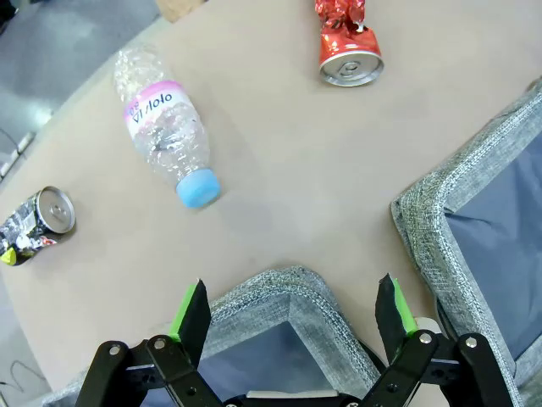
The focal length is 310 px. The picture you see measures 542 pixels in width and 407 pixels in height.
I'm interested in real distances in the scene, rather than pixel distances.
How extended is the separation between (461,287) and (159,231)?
236 mm

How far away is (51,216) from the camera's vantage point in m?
0.245

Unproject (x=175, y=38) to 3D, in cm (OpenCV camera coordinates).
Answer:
(-10.5, -18.0, 28.2)

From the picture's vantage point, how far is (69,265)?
27.4 cm

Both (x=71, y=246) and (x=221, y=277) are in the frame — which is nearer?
(x=221, y=277)

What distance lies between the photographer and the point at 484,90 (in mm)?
227

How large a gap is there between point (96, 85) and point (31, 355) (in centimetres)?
35.3

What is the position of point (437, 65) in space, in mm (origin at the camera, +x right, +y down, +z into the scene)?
(152, -132, 237)

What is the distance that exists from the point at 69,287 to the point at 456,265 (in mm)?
347

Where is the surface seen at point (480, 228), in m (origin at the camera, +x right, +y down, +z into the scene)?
(0.167, 0.017, 0.209)

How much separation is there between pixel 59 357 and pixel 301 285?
31.9 centimetres

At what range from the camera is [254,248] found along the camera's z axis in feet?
0.806

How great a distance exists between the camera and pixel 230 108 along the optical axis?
0.860 ft

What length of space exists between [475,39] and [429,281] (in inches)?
9.77

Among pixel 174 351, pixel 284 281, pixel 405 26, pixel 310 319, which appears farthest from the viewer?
pixel 405 26

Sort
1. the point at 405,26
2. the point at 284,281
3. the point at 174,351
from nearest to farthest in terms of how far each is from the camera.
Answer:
the point at 174,351
the point at 284,281
the point at 405,26

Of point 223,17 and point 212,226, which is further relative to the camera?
point 223,17

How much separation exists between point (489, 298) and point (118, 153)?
0.363 m

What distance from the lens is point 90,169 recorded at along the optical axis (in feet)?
0.922

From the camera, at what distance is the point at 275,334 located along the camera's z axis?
0.230 meters

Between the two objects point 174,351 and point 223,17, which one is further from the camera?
point 223,17

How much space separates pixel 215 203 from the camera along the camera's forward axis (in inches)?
10.03

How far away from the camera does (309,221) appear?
24.1 cm
